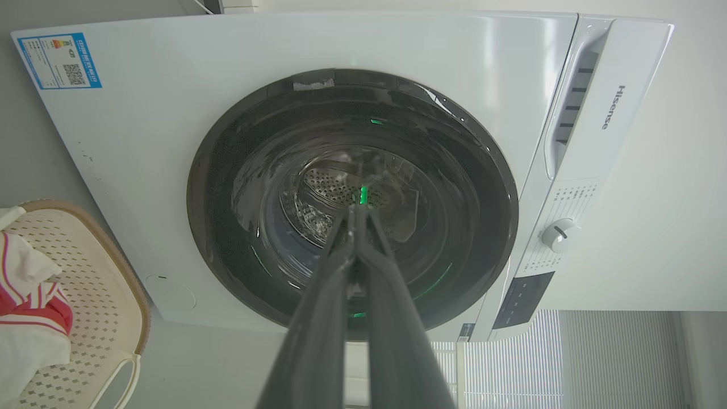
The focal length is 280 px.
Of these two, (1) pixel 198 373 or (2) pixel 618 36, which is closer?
(2) pixel 618 36

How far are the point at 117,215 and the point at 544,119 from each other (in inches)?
27.76

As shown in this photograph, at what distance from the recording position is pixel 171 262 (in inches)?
20.71

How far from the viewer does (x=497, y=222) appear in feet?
1.34

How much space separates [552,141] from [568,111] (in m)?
0.04

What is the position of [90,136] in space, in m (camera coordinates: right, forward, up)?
(-0.424, 0.415, 0.092)

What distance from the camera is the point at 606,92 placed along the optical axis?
34.6cm

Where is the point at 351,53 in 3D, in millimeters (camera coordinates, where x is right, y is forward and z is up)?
(-14, 332, 170)

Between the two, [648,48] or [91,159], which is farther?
[91,159]

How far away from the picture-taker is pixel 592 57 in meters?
0.32

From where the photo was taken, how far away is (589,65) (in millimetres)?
328

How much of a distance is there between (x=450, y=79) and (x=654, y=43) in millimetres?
252

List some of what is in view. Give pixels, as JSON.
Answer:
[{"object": "dark round glass door", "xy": [351, 142]}]

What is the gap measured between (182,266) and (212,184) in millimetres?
239

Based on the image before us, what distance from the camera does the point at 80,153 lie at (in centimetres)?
43.3

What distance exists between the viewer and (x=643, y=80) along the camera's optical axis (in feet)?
1.10

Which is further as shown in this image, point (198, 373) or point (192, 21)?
point (198, 373)

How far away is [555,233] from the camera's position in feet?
1.49
